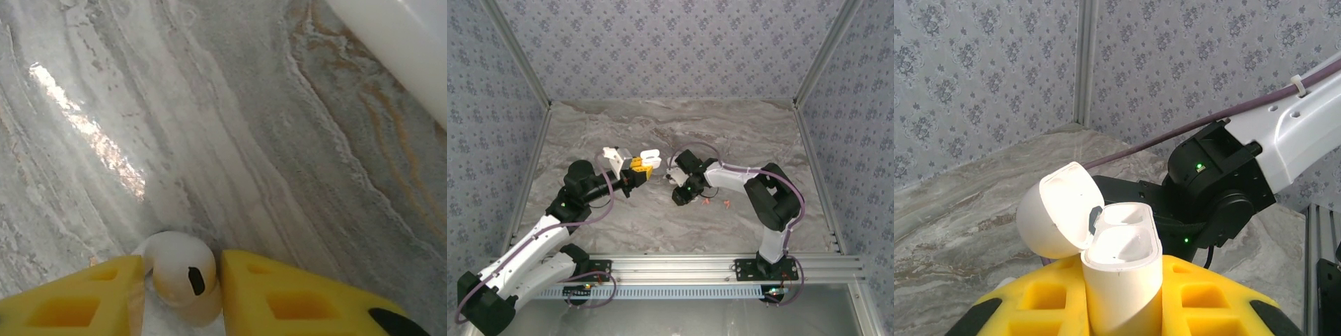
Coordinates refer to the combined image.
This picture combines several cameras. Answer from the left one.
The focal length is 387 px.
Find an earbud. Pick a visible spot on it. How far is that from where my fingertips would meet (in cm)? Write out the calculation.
Where the fingertips would meet: pixel (182, 270), depth ≈ 9.3 cm
Earbud: pixel (178, 271), depth ≈ 8.5 cm
Forward = object depth − fingertip depth = 8.5 − 9.3 = -0.8 cm
Right of the fingertips ≈ -0.1 cm
Down from the fingertips ≈ -0.3 cm
Straight-line distance = √(forward² + right² + down²) = √((-0.8)² + (-0.1)² + (-0.3)²) = 0.9 cm
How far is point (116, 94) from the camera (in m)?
0.096
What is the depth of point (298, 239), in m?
0.088
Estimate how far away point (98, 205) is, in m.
0.102
